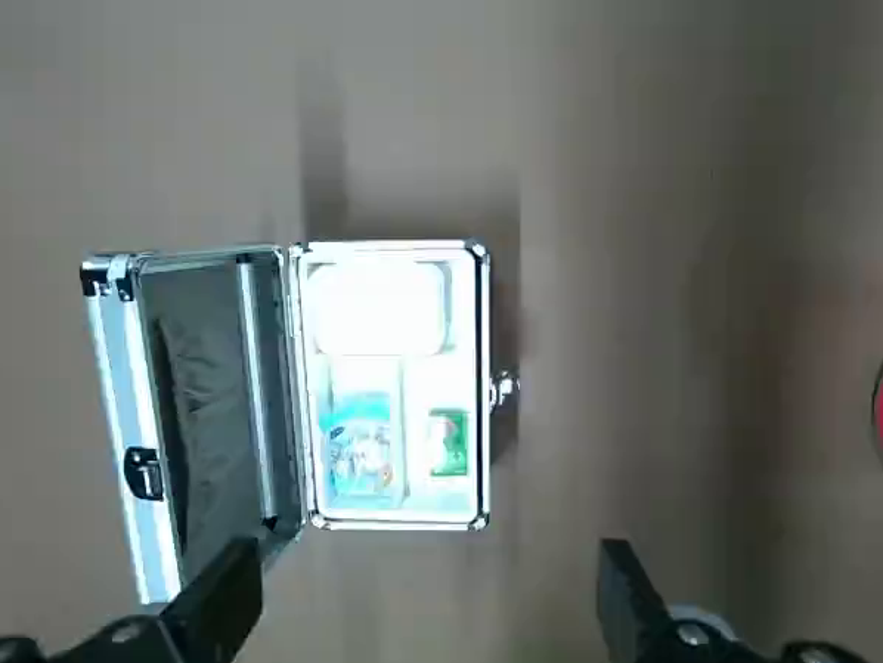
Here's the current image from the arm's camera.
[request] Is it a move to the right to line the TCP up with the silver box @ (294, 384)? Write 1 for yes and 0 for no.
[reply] 0
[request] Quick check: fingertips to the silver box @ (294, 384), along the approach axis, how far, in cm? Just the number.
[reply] 33.7
